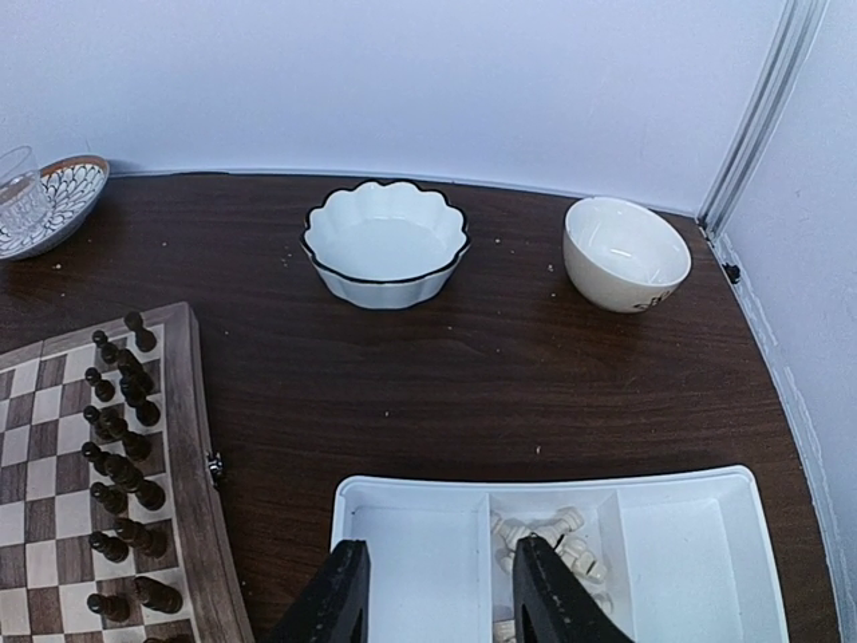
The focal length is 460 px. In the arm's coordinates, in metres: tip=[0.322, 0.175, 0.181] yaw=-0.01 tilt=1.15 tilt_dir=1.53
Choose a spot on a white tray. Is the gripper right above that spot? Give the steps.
White tray: pixel (683, 543)
Spot straight below the gripper: (426, 617)
Error right in the image: about 0.173 m
Error up in the image: about 0.033 m
Image right, in the arm's axes = (cos(yaw), sin(yaw)) = (cos(-0.01), sin(-0.01)) = (1.000, -0.010)
Image up, in the arm's axes = (-sin(yaw), cos(yaw)) = (0.010, 1.000)
Move = error right * image right + error up * image up = 0.173 * (1.000, -0.010) + 0.033 * (0.010, 1.000) = (0.173, 0.031) m
Target = tip + move = (0.322, 0.175) + (0.173, 0.031) = (0.495, 0.206) m
Length of the move = sqrt(0.173^2 + 0.031^2) = 0.176 m
Lined up (within 0.02 m)? 0.176 >= 0.02, so no
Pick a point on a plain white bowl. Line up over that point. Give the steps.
Plain white bowl: pixel (626, 255)
Spot straight below the gripper: (426, 617)
Error right in the image: about 0.187 m
Error up in the image: about 0.293 m
Image right, in the arm's axes = (cos(yaw), sin(yaw)) = (cos(-0.01), sin(-0.01)) = (1.000, -0.010)
Image up, in the arm's axes = (-sin(yaw), cos(yaw)) = (0.010, 1.000)
Move = error right * image right + error up * image up = 0.187 * (1.000, -0.010) + 0.293 * (0.010, 1.000) = (0.190, 0.291) m
Target = tip + move = (0.322, 0.175) + (0.190, 0.291) = (0.512, 0.466) m
Length of the move = sqrt(0.190^2 + 0.291^2) = 0.348 m
Lined up before moving (within 0.02 m)? 0.348 >= 0.02, so no
